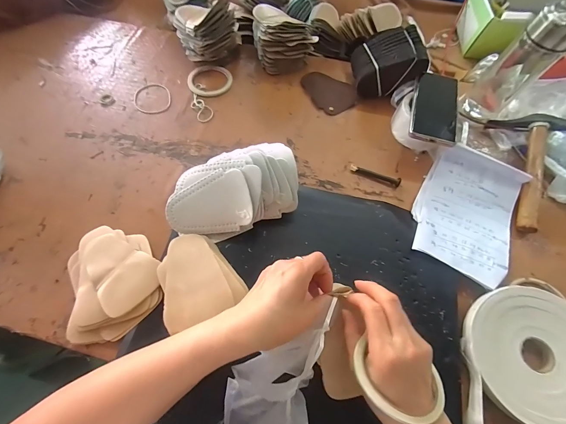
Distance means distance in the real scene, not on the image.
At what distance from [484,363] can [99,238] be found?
54.2 centimetres

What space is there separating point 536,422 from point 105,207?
632 mm

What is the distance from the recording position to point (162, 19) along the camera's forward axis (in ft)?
2.592

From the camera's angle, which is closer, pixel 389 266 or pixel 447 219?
pixel 389 266

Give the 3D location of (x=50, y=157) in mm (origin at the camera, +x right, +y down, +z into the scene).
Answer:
(-428, -100, 492)

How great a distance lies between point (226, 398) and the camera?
1.045 feet

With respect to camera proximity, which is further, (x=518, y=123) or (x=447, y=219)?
(x=518, y=123)

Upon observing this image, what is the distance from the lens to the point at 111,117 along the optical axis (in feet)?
1.758

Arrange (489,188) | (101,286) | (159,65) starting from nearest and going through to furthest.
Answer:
(101,286) → (489,188) → (159,65)

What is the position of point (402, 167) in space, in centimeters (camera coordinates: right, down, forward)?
(21.6, -8.1, 51.8)

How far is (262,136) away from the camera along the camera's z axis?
0.536 meters

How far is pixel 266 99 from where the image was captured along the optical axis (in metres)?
0.579

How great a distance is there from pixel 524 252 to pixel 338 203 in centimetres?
29.9

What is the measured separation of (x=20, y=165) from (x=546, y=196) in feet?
3.001

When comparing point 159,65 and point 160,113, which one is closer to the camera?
point 160,113

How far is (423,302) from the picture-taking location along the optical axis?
38.8 centimetres

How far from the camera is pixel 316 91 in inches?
23.37

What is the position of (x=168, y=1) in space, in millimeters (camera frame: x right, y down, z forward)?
(-275, -504, 653)

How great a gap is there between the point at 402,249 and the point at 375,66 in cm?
34.6

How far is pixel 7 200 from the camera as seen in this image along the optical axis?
17.27 inches

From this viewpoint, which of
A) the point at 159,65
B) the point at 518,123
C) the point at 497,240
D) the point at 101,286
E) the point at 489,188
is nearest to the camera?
the point at 101,286

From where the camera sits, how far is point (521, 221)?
1.520 feet

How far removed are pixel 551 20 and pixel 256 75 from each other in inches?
18.84
